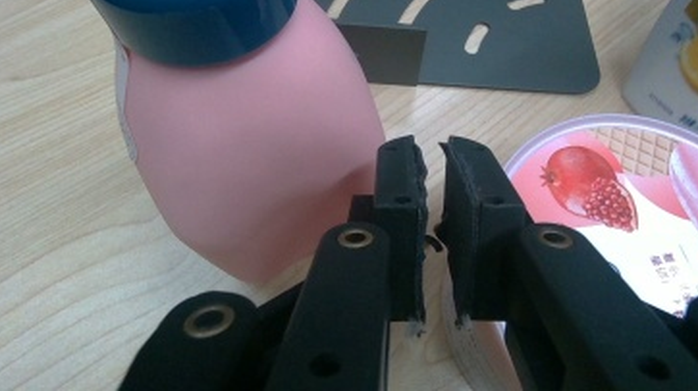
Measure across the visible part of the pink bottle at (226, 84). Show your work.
Physical size: about 5.6 cm
Opposite edges: (121, 120), (346, 45)
Size in pixels = sqrt((346 - 121)^2 + (120 - 45)^2) = 237 px
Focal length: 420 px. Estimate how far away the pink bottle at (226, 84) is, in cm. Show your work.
Depth = focal length * physical size / size in pixels = 420 * 5.6 / 237 = 9.9 cm
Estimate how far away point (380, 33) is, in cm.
19.2
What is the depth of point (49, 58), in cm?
21.6
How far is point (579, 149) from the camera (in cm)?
12.7
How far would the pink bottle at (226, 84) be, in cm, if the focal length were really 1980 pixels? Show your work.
Depth = focal length * physical size / size in pixels = 1980 * 5.6 / 237 = 46.8 cm
